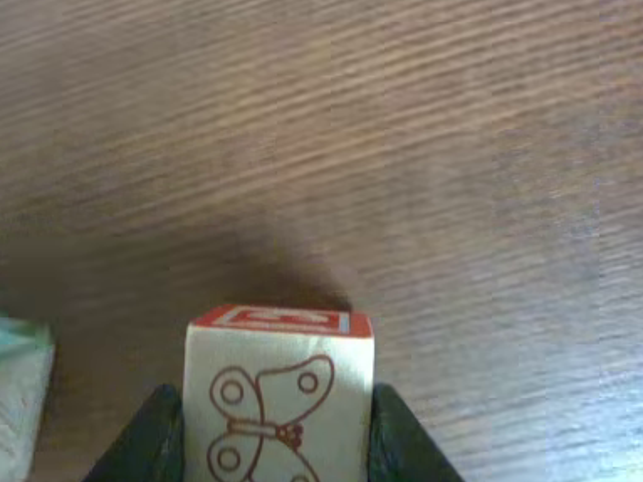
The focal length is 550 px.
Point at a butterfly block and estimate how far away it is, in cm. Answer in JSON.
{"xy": [279, 361], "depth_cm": 8.4}
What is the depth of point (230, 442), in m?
0.08
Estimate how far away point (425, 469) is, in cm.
6.5
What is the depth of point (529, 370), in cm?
11.8
